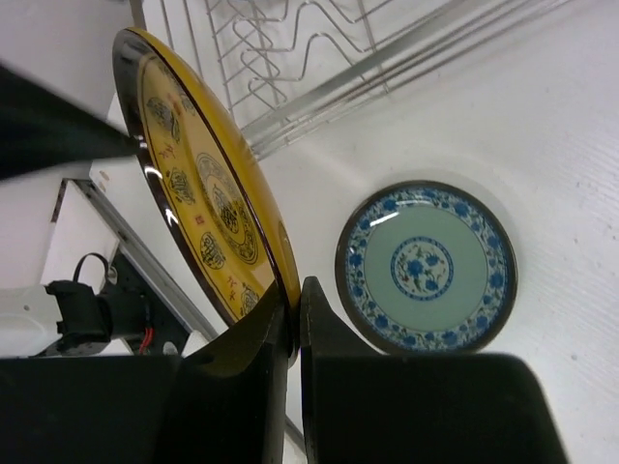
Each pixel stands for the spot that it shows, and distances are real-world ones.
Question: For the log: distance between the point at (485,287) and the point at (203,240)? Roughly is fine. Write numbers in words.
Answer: twenty-one centimetres

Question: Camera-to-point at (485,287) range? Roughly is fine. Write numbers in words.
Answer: twenty-nine centimetres

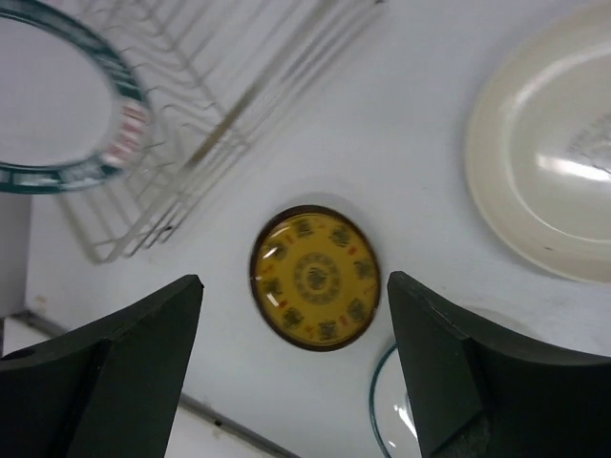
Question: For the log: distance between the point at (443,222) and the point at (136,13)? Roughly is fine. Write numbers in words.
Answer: forty-six centimetres

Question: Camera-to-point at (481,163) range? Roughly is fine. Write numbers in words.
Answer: thirty-three centimetres

